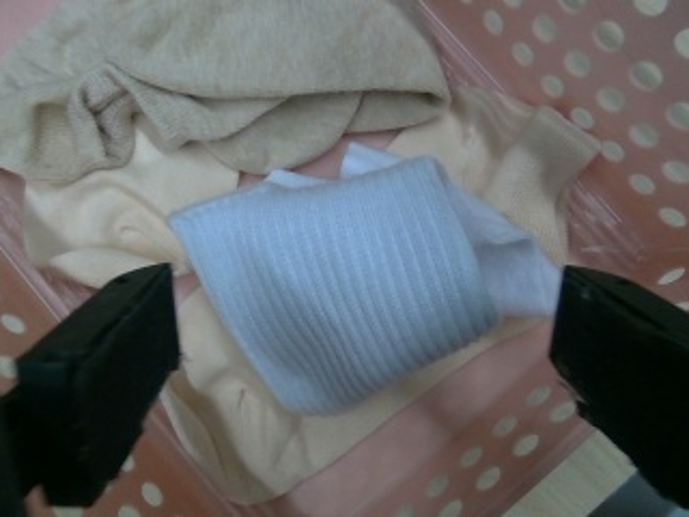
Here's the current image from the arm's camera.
Prompt: Could you work out the distance between the pale-blue ribbed sock located at (354, 283) and the spot at (102, 345)?
Response: Between the pale-blue ribbed sock located at (354, 283) and the spot at (102, 345), the distance is 6.3 cm.

Prompt: is the pale-blue ribbed sock located at (354, 283) further away than 20 cm from cam
Response: No

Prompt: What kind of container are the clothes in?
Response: Basket

Prompt: What is the distance between the camera and the spot at (308, 373)?
Response: In this image, the depth of the spot at (308, 373) is roughly 13.1 cm.

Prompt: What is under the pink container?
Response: It seems to be resting on a light wood-coloured surface.

Prompt: Estimate depth: the spot at (685, 399).
Response: The depth of the spot at (685, 399) is 6.3 cm.

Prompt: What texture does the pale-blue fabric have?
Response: Ribbed

